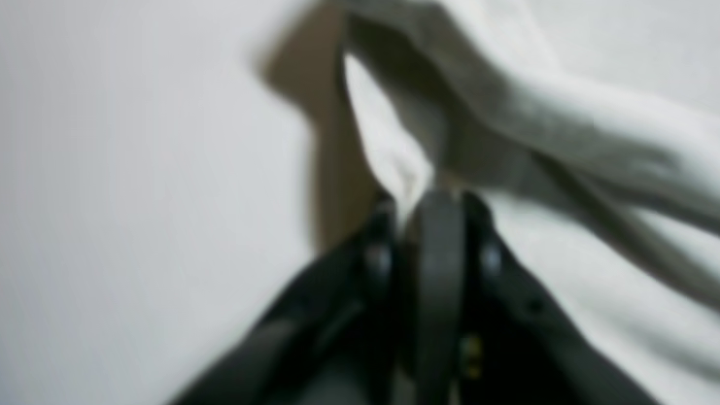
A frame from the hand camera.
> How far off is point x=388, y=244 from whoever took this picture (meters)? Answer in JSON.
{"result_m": 0.103}
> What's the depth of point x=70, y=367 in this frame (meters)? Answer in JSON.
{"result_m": 0.136}
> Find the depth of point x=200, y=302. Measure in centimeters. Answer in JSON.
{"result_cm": 13.4}
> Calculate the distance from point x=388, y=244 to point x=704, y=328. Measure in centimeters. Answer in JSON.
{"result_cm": 8.5}
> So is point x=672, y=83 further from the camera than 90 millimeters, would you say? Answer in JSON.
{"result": true}
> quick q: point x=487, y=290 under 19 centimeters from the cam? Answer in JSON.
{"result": true}
